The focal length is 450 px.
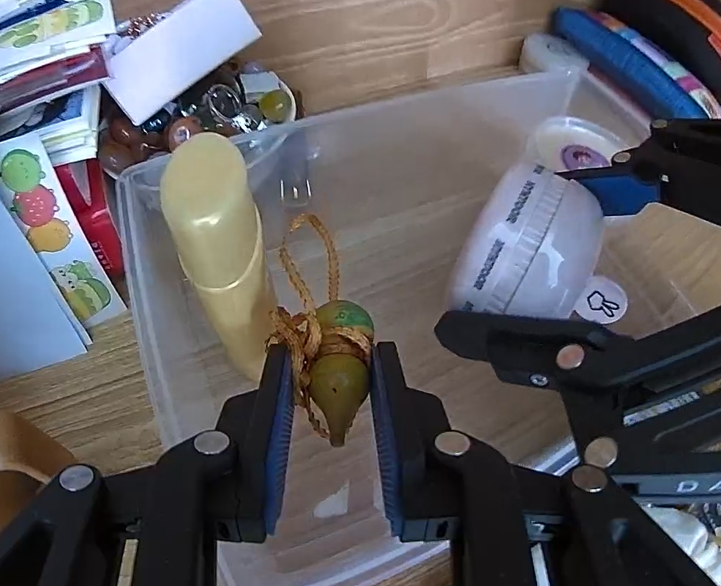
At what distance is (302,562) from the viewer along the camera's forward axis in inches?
5.95

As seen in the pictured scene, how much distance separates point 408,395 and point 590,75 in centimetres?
22.9

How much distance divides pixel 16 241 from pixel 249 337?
0.100 meters

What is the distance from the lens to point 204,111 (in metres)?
0.190

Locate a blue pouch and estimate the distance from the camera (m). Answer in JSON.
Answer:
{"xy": [636, 64], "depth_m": 0.288}

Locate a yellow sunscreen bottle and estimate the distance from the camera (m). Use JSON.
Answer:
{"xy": [222, 240], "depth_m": 0.113}

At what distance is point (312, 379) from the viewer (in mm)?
116

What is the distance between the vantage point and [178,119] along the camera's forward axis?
181 mm

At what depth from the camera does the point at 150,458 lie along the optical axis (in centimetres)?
16.8

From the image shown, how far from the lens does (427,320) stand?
8.46 inches

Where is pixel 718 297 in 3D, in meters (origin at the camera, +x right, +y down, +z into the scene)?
(0.242, 0.011, 0.233)

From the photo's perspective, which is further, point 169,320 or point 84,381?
point 84,381

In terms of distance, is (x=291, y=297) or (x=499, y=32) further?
(x=499, y=32)

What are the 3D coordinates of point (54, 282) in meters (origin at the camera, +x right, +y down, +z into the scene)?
(-0.130, -0.001, 0.161)

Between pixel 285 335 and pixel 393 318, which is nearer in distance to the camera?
pixel 285 335

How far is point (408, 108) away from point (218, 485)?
17.4 cm

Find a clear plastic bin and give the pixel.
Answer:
(204,416)

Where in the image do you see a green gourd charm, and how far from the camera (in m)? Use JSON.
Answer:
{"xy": [340, 379], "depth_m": 0.113}

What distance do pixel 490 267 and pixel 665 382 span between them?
0.191 ft

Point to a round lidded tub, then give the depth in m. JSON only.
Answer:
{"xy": [577, 145], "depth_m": 0.194}

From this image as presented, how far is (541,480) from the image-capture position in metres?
0.074

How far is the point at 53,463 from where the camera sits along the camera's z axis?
100 millimetres
